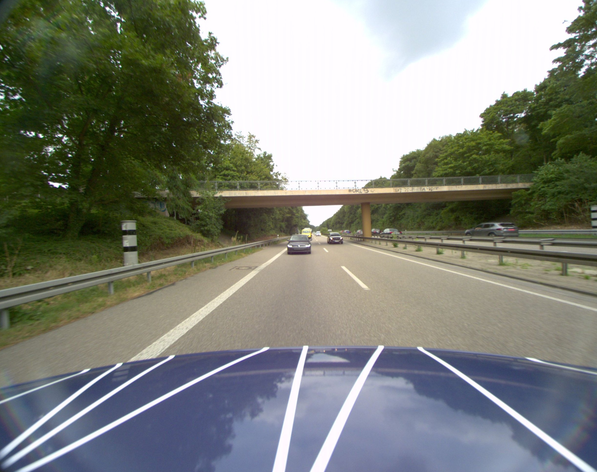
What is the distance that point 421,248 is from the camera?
13.8 meters

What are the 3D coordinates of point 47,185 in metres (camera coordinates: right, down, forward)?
(-9.14, -1.83, 8.47)

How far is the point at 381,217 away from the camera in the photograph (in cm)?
7347

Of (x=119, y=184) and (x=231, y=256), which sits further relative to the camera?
(x=231, y=256)

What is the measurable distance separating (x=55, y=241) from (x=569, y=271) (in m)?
17.9

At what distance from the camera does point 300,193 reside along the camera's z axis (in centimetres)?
2366

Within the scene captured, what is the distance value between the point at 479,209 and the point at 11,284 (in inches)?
1745

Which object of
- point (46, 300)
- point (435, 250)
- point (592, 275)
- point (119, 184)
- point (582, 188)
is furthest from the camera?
point (582, 188)

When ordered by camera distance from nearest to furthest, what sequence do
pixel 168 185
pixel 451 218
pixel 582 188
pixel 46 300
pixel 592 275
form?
1. pixel 46 300
2. pixel 592 275
3. pixel 168 185
4. pixel 582 188
5. pixel 451 218

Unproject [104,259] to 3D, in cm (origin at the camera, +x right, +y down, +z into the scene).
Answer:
(-819, 99, 977)

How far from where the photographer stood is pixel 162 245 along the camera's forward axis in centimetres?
1387

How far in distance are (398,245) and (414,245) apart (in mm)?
3304

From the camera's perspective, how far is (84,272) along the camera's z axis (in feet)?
26.1

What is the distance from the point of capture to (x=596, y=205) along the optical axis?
1613 cm

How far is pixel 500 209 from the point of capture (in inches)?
1211

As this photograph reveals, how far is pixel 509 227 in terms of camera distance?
53.6 feet

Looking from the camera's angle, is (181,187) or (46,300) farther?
(181,187)

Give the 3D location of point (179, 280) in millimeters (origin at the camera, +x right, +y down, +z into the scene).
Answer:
(-4286, 1611, 8258)

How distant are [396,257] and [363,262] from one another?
2.77 meters

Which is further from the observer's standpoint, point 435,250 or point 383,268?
point 435,250

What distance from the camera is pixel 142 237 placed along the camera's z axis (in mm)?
12640

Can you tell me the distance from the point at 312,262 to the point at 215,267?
478 centimetres

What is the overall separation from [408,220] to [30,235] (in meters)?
57.3
